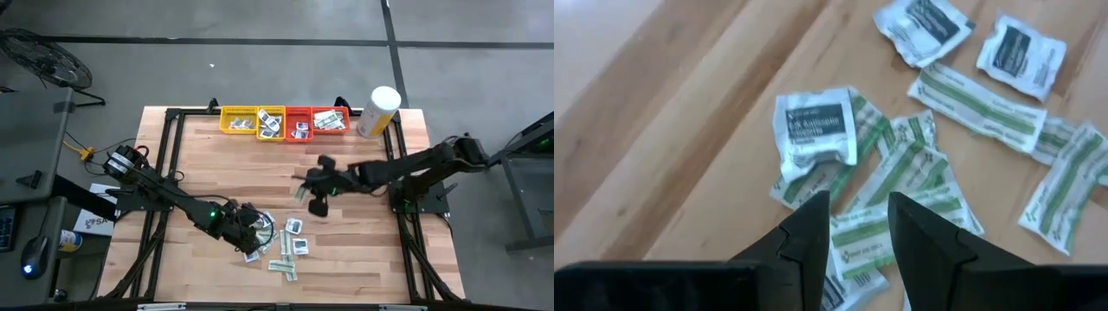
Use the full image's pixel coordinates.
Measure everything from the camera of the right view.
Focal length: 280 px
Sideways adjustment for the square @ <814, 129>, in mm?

left 22 mm

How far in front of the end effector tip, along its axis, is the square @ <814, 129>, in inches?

2.8 in

